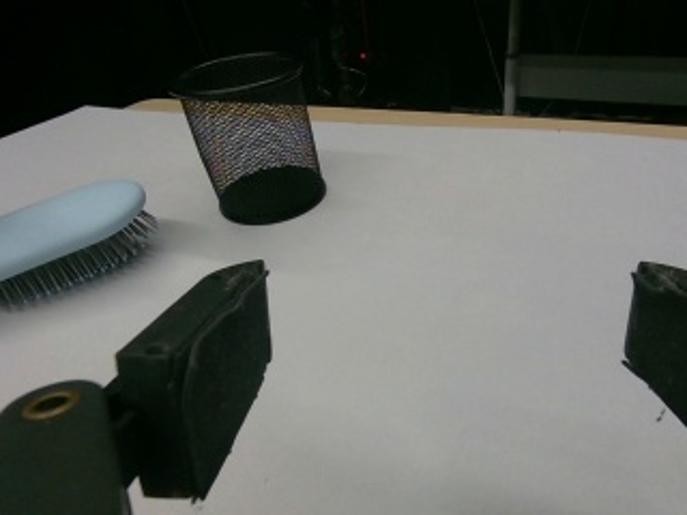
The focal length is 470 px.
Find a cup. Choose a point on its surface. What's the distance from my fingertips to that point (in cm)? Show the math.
Where the fingertips would meet: at (443, 283), depth ≈ 11.2 cm
Cup: at (239, 91), depth ≈ 27.9 cm
Ahead = object depth − fingertip depth = 27.9 − 11.2 = 16.7 cm
Right of the fingertips ≈ -10.9 cm
Down from the fingertips ≈ -10.6 cm
Total distance = √(ahead² + right² + down²) = √(16.7² + (-10.9)² + (-10.6)²) = 22.6 cm
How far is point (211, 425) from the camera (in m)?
0.071
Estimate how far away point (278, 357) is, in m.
0.235
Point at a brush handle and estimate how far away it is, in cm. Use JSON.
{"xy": [59, 226], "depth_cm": 29.2}
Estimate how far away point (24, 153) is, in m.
0.488
